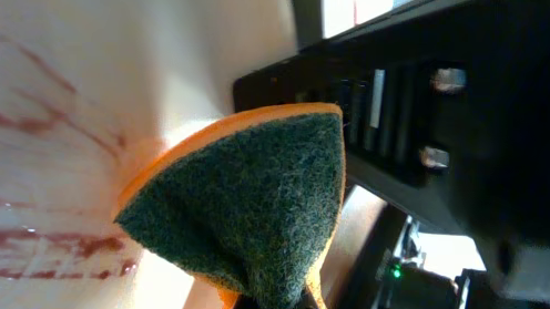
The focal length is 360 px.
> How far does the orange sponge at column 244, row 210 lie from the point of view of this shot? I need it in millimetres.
Around 82mm.
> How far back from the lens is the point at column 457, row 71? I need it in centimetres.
Around 8.7cm.
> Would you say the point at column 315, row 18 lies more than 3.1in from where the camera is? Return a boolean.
True
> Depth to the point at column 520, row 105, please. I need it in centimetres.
Around 8.0cm.
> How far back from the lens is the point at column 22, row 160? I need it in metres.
Around 0.070m.
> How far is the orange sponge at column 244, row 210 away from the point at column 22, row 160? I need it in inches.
Around 1.8in.
